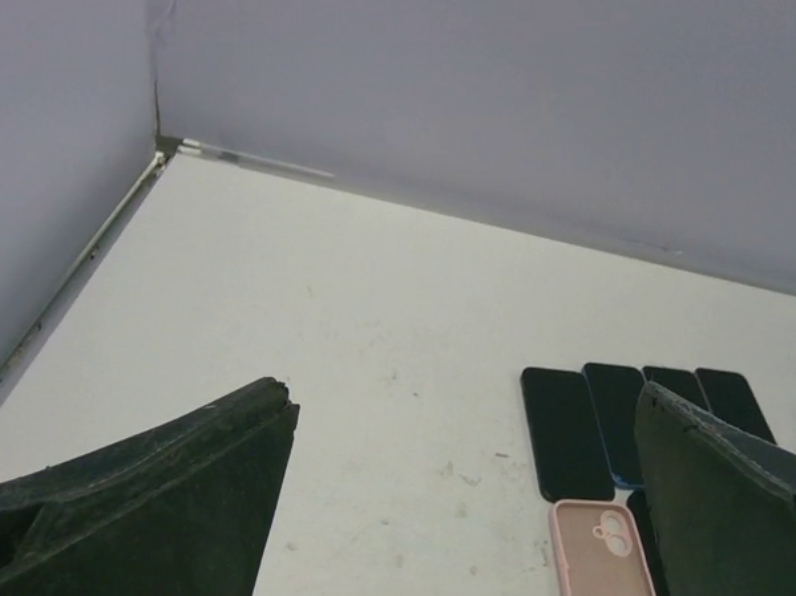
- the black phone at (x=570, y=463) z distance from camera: 0.527 metres
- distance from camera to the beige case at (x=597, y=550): 0.479 metres
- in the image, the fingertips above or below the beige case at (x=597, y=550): above
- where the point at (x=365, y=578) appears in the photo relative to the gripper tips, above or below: below
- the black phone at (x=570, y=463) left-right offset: right 0.087 metres
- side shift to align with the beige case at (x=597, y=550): right 0.103 metres
